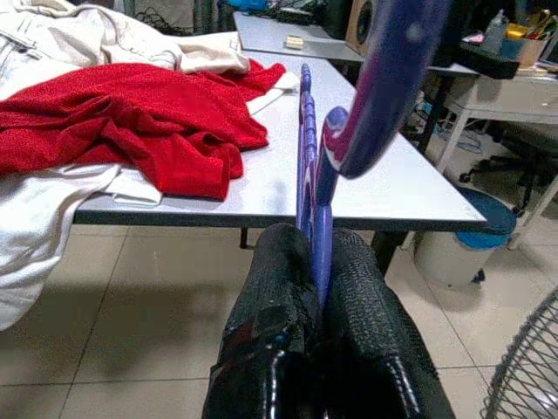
- What is the distance between the camera and pixel (334, 148), in cm?
- Around 6.0 centimeters.
- Could you tell me how far apart pixel (109, 130) and pixel (428, 362) really are, in cm?
- Around 30.6 centimeters.
- Depth estimate for pixel (56, 13), please. (Unit: cm)
- Around 44.3 centimeters.
- How far into the scene is pixel (182, 189), counting from the camera, in cm?
- Around 32.1 centimeters.
